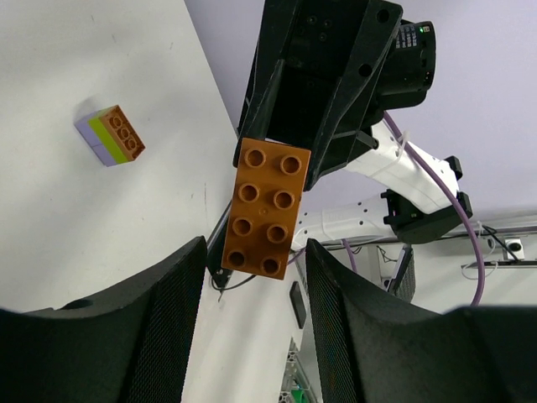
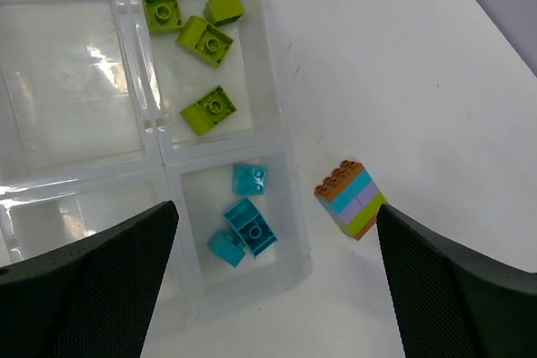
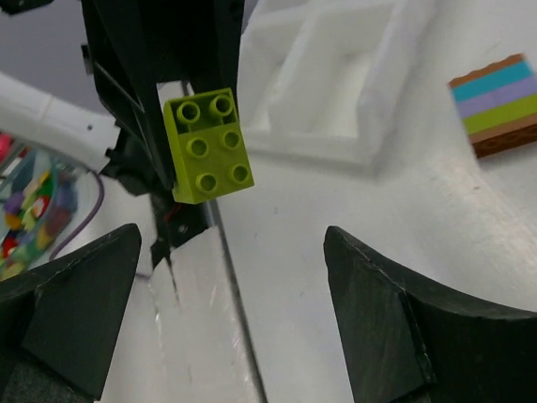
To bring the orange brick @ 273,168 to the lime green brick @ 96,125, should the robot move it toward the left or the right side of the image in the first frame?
left
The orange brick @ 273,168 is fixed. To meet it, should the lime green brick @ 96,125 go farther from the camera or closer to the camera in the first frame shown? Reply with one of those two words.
closer
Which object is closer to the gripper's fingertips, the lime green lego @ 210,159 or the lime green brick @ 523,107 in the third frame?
the lime green lego
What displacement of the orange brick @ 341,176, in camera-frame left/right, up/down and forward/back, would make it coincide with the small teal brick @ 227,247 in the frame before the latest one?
left 129 mm, down 73 mm, back 60 mm
